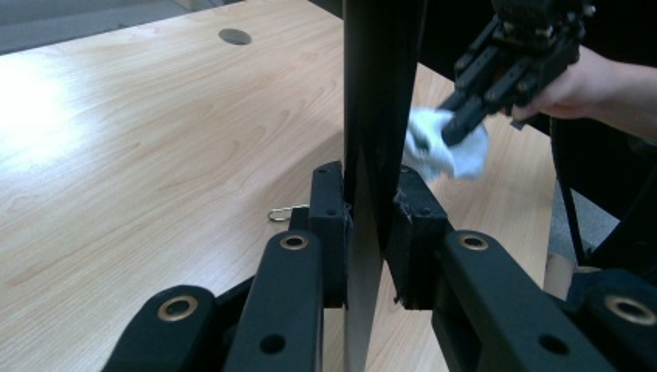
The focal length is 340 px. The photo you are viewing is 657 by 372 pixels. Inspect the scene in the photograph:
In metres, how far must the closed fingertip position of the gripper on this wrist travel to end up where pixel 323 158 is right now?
0.28

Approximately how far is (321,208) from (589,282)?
0.43m

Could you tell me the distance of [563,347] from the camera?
0.162ft

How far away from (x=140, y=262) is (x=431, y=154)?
0.779 ft

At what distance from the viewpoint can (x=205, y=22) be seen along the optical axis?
1.697 feet

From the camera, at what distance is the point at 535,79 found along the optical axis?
24.6 cm

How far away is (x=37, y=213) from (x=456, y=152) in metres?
0.33

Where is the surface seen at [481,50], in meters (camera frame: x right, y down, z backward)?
(0.126, -0.112, -0.276)

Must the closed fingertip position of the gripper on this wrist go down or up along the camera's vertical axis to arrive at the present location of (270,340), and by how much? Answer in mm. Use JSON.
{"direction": "down", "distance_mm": 22}

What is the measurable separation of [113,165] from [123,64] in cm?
16.7

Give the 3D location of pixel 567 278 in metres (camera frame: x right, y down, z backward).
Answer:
(0.278, 0.107, -0.387)

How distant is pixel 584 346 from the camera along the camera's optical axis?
4.8cm

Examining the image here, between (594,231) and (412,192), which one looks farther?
(594,231)

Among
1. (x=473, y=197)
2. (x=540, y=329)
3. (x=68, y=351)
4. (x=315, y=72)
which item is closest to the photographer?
(x=540, y=329)

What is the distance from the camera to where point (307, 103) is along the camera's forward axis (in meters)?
0.45

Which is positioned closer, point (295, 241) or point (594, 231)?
point (295, 241)

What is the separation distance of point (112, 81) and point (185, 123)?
0.332ft

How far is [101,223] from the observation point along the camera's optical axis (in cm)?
26.6

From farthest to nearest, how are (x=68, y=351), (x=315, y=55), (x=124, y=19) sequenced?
(x=124, y=19) > (x=315, y=55) > (x=68, y=351)

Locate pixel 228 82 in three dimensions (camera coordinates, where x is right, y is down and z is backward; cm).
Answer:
(-12.9, -13.3, -43.2)

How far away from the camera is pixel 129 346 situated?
2.01 inches

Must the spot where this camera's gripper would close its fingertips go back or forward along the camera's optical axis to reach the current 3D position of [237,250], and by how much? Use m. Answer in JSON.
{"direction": "forward", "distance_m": 0.173}

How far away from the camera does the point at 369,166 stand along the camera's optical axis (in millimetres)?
81

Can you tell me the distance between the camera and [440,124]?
10.46 inches

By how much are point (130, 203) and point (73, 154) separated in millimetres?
77

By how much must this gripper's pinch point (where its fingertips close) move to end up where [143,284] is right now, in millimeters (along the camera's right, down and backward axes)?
(-146, 70, -134)
